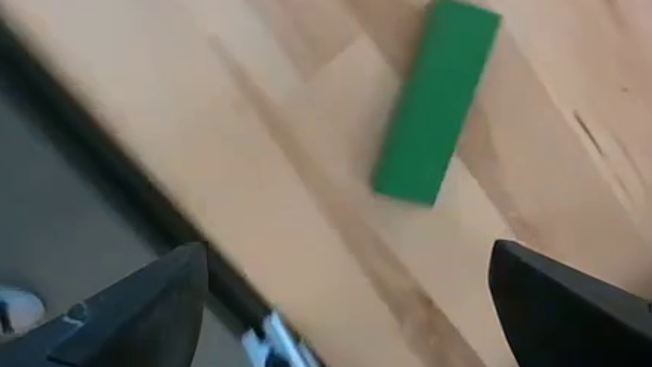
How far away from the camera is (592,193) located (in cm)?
20.8

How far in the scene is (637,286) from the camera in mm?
219

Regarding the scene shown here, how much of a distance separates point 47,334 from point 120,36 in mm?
139

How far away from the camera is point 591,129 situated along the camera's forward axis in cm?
20.1

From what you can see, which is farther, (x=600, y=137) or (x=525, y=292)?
(x=600, y=137)

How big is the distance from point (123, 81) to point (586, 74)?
0.592 feet

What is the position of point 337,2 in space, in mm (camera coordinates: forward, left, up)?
(181, -4, 67)

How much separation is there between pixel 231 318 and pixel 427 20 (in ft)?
0.47

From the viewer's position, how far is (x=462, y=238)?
0.21 m

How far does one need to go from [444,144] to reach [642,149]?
0.09m

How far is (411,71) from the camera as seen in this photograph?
0.619 ft

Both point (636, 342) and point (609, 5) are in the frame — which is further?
point (609, 5)

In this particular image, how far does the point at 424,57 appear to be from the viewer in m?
0.18

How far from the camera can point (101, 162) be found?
184 mm

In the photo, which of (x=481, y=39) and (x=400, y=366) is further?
(x=400, y=366)

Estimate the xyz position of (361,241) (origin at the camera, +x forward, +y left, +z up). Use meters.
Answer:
(0.202, -0.015, -0.024)

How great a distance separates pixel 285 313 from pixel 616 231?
0.483 ft

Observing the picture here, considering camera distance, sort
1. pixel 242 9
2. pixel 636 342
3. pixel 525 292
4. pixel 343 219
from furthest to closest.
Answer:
pixel 343 219 > pixel 242 9 > pixel 525 292 > pixel 636 342

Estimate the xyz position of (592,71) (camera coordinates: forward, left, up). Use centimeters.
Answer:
(19.6, -10.6, 4.5)

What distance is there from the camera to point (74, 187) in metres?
0.65

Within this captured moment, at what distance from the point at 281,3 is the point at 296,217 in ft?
0.27

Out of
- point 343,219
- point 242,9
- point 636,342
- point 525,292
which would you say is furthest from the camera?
point 343,219

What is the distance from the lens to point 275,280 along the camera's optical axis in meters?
0.20
